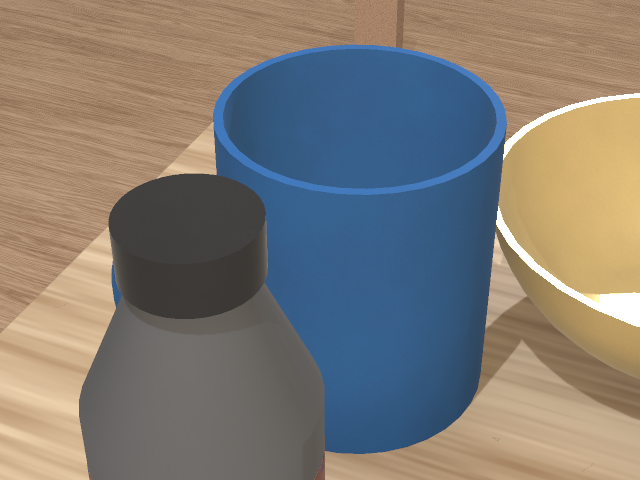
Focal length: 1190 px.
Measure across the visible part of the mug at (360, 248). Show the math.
Actual size ~ 13.3 cm
Edge pixels: (360, 45), (360, 453)
Apparent size = 453 - 45 = 408 px
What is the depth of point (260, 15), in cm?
259.8
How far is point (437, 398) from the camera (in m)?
0.38
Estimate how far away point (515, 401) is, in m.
0.40
